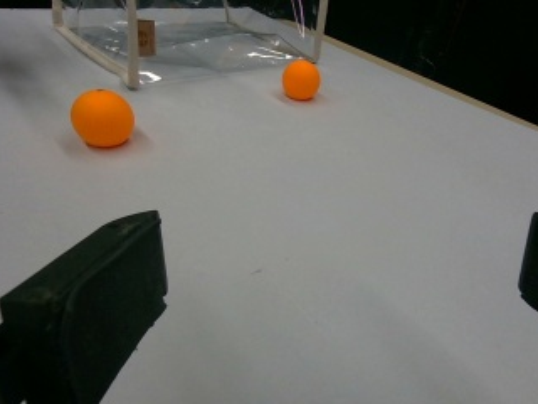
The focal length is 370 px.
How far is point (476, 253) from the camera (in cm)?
24.4
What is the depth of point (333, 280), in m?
0.206
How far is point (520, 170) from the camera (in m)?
0.345
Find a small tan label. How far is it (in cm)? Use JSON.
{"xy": [147, 24], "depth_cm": 32.4}
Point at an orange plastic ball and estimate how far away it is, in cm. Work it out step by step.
Location: (101, 111)
Edge pixels: (102, 90), (102, 147)
Size in pixels = 147 - 90 = 57 px
True size ≈ 3.9 cm
Depth = focal length · true size / size in pixels = 370 · 3.9 / 57 = 25.3 cm
